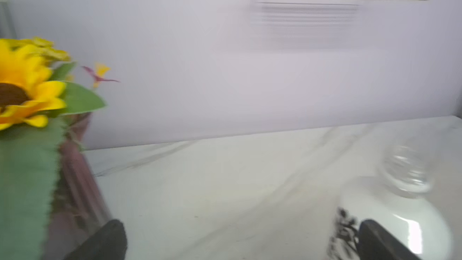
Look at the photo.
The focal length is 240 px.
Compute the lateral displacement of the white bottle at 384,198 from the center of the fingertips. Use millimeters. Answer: Right 94 mm.
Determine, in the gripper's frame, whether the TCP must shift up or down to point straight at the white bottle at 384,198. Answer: Down.
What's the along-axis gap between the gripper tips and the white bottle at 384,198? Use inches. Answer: Around 2.0 in.
